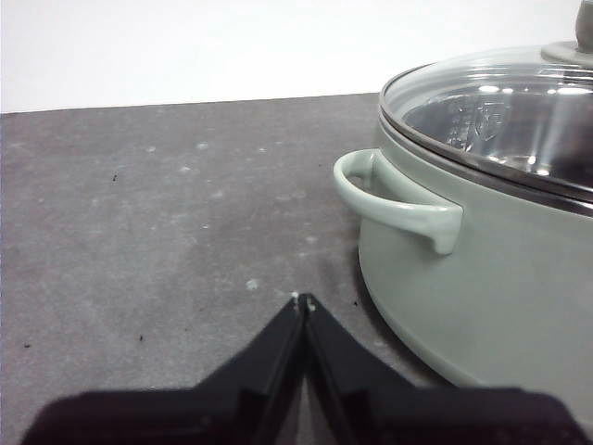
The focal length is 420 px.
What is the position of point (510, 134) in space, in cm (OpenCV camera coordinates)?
(15.4, -6.6, 31.5)

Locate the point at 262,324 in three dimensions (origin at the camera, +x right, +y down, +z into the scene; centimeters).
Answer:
(-2.8, 7.0, 28.7)

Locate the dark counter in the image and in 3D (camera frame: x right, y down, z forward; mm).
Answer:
(140, 213), at (-159, -9, 413)

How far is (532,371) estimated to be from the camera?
164mm

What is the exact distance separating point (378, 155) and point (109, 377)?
203mm

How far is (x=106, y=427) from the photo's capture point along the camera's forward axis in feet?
0.170

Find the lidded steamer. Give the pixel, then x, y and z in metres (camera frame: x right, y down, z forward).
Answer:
(482, 279), at (0.069, 0.022, 0.163)

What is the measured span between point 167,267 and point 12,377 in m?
0.123

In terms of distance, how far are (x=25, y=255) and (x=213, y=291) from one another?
0.173 metres

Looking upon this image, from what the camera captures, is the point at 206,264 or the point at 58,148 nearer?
the point at 206,264

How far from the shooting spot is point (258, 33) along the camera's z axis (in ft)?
2.277

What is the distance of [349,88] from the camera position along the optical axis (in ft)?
2.527

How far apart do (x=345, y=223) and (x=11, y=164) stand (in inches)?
16.51

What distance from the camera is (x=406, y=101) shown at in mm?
268

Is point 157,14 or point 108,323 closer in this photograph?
point 108,323

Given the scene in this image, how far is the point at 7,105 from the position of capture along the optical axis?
0.677m

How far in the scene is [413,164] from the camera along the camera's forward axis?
0.179m

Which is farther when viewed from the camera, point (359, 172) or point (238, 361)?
point (359, 172)

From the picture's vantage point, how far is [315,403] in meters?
0.100
